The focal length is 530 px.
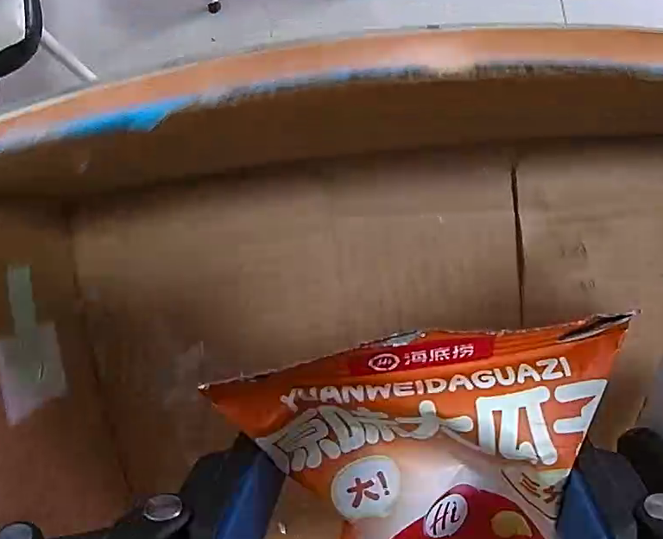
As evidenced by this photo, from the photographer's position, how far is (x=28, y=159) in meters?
0.13

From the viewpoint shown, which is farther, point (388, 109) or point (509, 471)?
point (388, 109)

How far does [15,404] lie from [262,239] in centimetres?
11.8

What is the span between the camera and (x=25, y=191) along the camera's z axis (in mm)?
165

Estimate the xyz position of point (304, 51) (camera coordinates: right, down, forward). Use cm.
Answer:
(-0.7, -5.0, 11.5)

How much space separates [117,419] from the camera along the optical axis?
222mm

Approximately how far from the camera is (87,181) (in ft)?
0.59

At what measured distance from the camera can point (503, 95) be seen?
0.14m

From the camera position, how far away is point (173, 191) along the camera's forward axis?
0.21 meters

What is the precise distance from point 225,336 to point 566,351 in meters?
0.16

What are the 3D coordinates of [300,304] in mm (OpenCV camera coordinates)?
(-13, 15, 220)

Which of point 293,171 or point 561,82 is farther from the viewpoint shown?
point 293,171

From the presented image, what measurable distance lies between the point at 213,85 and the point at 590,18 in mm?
1077

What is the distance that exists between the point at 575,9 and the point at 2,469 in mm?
1136

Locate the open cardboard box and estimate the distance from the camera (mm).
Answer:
(319,231), 217 mm

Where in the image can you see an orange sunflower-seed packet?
(449, 456)

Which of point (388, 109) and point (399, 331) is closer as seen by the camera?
point (388, 109)

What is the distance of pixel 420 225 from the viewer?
0.22 meters

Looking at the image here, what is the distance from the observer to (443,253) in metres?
0.22
